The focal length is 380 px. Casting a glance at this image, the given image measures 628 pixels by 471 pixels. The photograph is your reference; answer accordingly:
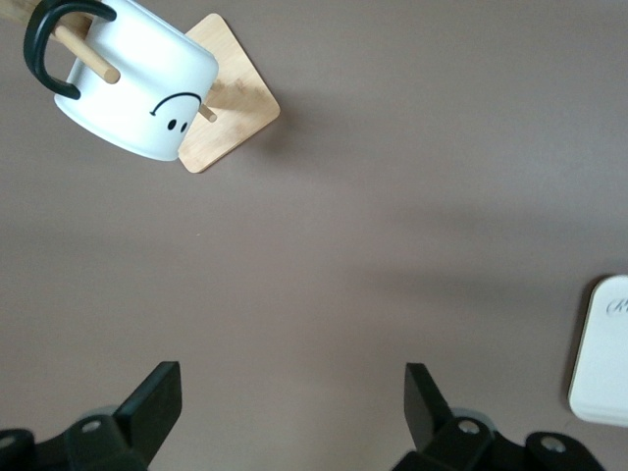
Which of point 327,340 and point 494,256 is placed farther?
point 327,340

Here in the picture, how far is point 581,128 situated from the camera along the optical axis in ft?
1.636

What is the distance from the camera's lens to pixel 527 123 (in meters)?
0.504

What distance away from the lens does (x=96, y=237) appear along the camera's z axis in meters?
0.591

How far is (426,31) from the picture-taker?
498 millimetres

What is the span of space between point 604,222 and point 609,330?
0.156 metres

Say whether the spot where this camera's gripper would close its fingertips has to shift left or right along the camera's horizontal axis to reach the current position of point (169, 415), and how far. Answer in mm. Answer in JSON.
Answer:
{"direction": "left", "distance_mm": 45}

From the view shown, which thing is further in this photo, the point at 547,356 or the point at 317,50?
the point at 547,356

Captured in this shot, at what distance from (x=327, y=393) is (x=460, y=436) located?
532 millimetres

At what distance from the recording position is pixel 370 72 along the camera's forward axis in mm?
513

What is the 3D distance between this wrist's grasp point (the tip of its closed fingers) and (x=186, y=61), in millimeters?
228

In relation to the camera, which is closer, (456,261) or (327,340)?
(456,261)

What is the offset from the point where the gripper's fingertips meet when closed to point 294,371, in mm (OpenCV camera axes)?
(-25, 144, 432)

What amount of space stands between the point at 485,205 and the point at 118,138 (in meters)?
0.456

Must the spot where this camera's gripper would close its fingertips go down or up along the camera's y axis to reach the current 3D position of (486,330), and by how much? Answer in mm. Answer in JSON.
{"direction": "down", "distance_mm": 71}

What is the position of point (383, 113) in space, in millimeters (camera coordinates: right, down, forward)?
(90, -173, 520)

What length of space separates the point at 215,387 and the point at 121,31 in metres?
0.526

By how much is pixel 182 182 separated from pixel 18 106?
0.274 m

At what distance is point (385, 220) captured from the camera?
0.544 meters

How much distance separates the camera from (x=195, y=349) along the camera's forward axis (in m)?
0.606

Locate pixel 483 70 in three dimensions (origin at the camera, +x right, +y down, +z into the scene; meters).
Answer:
(0.220, -0.224, 0.499)

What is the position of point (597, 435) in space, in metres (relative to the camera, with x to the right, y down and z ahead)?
(0.420, 0.293, 0.566)

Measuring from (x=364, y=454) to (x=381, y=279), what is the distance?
29.3 centimetres

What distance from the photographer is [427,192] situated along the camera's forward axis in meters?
0.532

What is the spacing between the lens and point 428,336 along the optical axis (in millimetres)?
566
